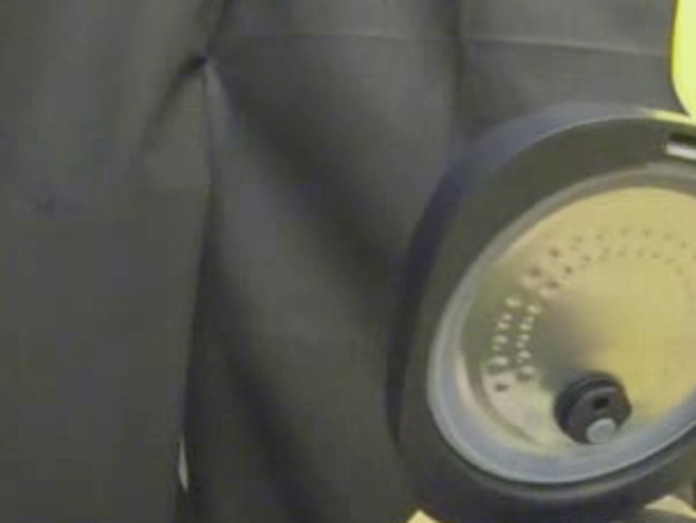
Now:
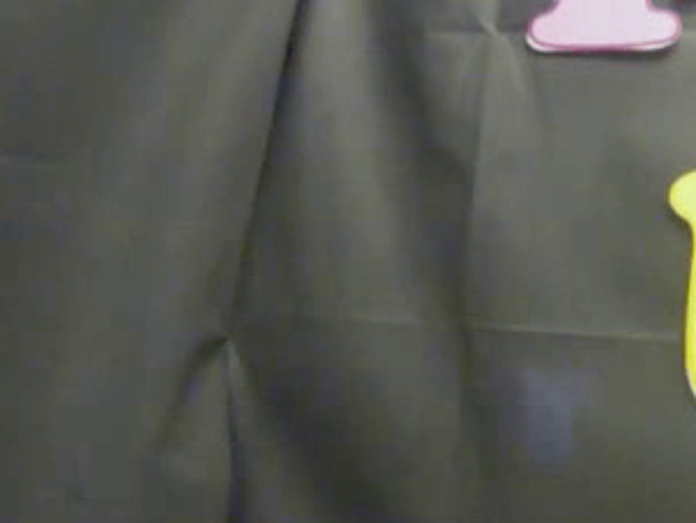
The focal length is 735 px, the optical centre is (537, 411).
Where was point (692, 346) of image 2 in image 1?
[677, 59]
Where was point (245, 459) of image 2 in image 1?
[219, 181]
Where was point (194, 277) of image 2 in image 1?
[184, 3]
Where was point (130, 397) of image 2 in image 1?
[116, 109]
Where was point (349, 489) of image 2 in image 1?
[327, 203]
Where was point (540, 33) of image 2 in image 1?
out of view
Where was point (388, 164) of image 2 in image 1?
out of view
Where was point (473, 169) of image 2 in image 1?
out of view
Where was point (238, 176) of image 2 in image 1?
out of view
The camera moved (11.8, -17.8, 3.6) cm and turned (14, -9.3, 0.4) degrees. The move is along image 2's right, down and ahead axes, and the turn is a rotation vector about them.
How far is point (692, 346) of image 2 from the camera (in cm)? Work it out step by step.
Same point in image 1: (677, 59)
Lens distortion: too large to triangulate
Depth ≈ 78.1 cm
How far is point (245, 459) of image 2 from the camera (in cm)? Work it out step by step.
Same point in image 1: (219, 181)
Lens distortion: too large to triangulate
Depth ≈ 88.7 cm
